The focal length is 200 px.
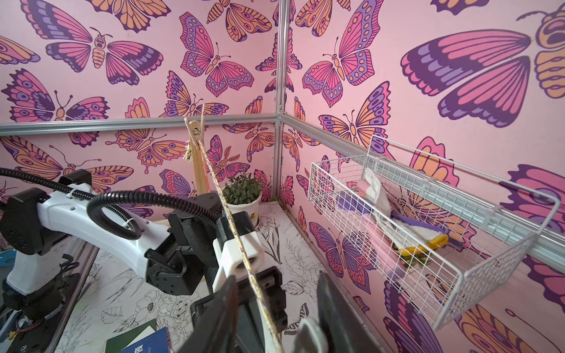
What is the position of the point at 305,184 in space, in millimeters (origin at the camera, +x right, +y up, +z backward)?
(112, -44, -790)

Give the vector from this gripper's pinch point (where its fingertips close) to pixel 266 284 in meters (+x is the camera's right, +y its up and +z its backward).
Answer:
(-0.013, -0.066, -0.128)

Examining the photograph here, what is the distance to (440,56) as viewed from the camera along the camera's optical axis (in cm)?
33.7

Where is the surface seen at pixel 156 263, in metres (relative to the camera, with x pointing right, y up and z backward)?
(-0.168, -0.117, -0.276)

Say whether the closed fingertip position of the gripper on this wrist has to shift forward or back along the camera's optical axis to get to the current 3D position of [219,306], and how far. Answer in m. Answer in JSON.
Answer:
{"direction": "back", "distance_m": 0.021}

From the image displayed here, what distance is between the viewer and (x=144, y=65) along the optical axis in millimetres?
648

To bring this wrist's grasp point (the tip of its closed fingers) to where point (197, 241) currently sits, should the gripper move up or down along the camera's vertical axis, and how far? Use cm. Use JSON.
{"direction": "down", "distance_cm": 2.9}

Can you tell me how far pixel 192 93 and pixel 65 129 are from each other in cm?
39.3

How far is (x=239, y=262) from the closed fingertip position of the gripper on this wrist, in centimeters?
7.7

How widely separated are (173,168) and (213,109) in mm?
275

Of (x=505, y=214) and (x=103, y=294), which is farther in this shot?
(x=103, y=294)

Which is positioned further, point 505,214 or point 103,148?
point 103,148

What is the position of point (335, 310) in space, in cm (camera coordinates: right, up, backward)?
(2.1, -4.6, -7.1)

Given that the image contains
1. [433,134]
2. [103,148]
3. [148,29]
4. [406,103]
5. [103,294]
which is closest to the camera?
[433,134]

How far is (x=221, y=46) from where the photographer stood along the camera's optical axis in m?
0.71

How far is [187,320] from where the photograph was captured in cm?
51.6

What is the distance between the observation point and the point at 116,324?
0.50m

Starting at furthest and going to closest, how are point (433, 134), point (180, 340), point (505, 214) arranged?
point (180, 340), point (433, 134), point (505, 214)

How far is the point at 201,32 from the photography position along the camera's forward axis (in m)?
0.68

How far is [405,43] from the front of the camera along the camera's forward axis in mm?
385

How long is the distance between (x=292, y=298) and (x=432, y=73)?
601mm

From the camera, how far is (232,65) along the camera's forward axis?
752 millimetres

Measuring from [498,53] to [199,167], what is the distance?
1.722 feet

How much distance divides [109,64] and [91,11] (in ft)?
0.41

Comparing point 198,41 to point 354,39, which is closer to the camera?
point 354,39

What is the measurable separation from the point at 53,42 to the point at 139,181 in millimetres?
438

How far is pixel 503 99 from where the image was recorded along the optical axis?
278mm
